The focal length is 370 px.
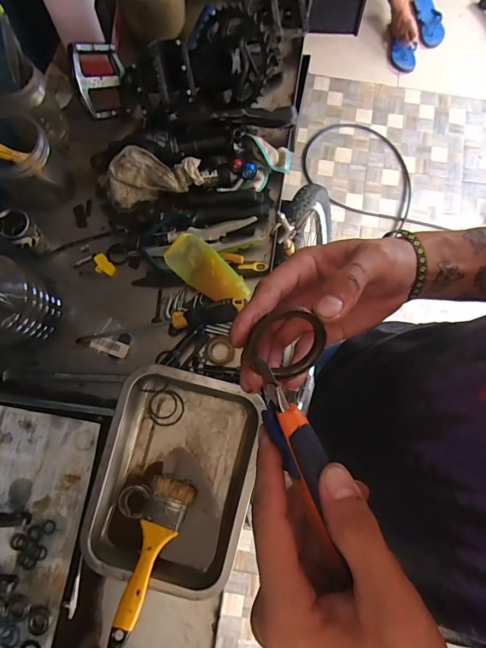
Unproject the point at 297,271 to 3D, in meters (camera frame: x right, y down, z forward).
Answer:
(0.038, -0.037, 0.260)

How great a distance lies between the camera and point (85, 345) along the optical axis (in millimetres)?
529

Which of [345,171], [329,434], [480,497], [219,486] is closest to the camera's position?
[480,497]

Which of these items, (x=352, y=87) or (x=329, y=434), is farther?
(x=352, y=87)

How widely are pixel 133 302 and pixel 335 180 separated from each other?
1.29 m

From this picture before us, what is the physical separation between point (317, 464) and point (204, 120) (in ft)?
1.77

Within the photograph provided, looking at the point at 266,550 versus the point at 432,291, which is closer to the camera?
the point at 266,550

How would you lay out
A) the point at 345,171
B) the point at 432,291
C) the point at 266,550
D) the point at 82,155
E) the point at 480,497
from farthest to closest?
the point at 345,171 > the point at 82,155 > the point at 432,291 > the point at 480,497 > the point at 266,550

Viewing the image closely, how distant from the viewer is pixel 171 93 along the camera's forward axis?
1.772 ft

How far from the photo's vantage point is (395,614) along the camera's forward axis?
0.522 feet

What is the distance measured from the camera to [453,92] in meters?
1.66

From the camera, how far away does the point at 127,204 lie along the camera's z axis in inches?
21.54

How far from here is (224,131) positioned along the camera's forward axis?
573 millimetres

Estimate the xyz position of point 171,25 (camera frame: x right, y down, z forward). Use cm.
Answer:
(-10.8, -45.0, 55.4)

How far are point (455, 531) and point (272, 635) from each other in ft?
0.52

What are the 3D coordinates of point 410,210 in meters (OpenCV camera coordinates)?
(0.708, -0.480, 1.552)

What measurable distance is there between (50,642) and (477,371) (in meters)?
0.58

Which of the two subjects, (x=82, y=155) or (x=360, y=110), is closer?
(x=82, y=155)

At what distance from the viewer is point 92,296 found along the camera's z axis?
21.42 inches

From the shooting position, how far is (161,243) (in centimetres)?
55.1

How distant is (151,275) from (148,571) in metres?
0.39

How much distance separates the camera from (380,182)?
1.57 metres

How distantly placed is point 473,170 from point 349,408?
1.66 metres
